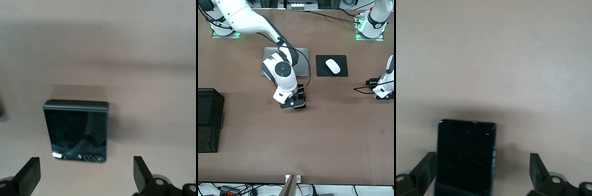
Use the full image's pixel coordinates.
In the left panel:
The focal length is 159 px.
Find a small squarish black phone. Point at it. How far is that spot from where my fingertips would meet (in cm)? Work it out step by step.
Where the fingertips would meet: pixel (87, 159), depth ≈ 16.4 cm
Small squarish black phone: pixel (77, 130), depth ≈ 17.7 cm
Ahead = object depth - fingertip depth = 17.7 - 16.4 = 1.3 cm
Right of the fingertips ≈ -1.2 cm
Down from the fingertips ≈ -2.8 cm
Total distance = √(ahead² + right² + down²) = √(1.3² + (-1.2)² + (-2.8)²) = 3.3 cm
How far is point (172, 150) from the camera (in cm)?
19.6
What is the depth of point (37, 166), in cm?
14.5
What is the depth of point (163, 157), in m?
0.203
